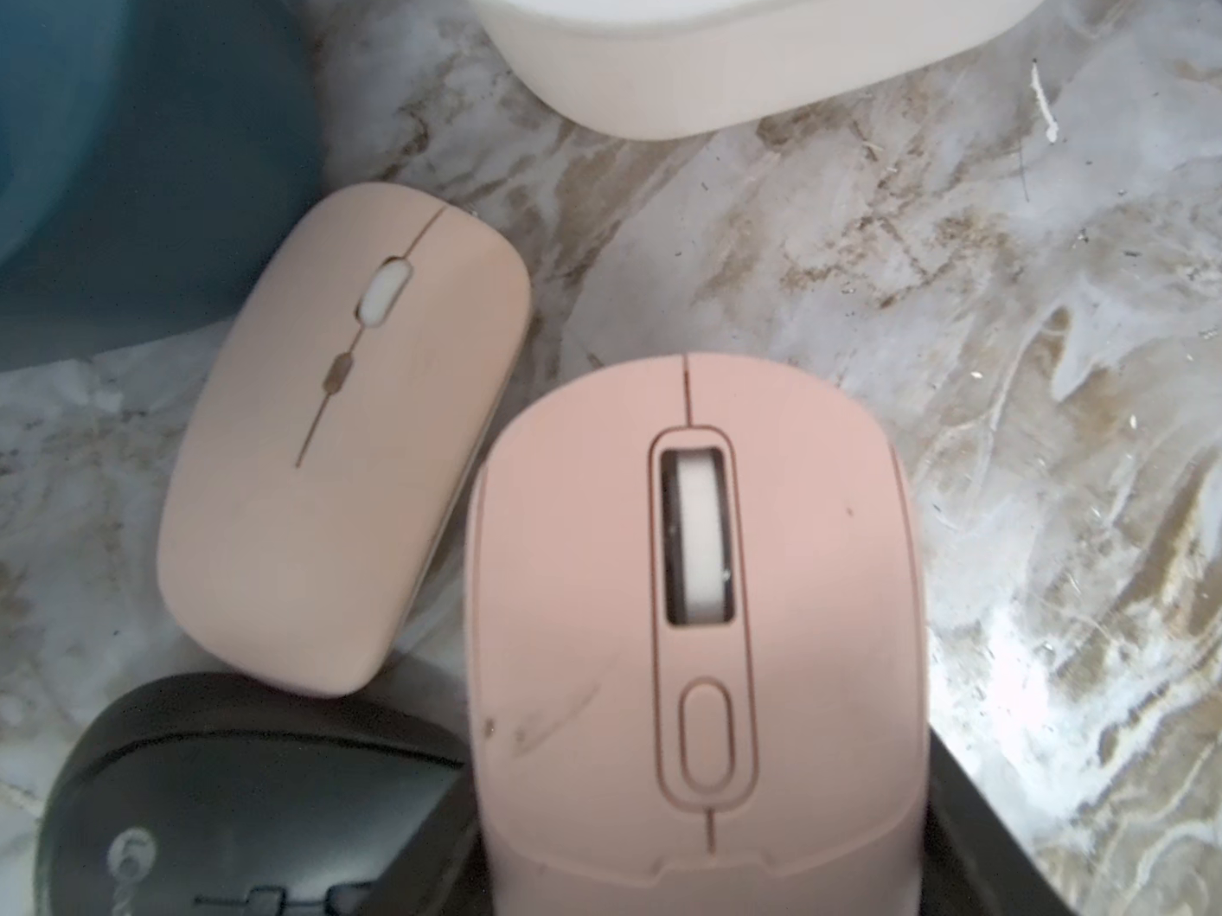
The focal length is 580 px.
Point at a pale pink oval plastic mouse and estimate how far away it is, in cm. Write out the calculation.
Pixel: (699, 762)
Endpoints: (468, 634), (923, 634)
Size in pixels = 923 − 468 = 455 px
Actual size ≈ 5.1 cm
Distance from the camera = focal length × actual size ÷ size in pixels = 580 × 5.1 ÷ 455 = 6.5 cm
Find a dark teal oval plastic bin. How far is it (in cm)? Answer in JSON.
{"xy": [99, 143], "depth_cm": 8.0}
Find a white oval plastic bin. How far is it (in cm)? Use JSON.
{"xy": [681, 5], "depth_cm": 7.6}
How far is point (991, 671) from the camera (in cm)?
14.1
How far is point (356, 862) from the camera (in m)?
0.120
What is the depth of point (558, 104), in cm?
13.0
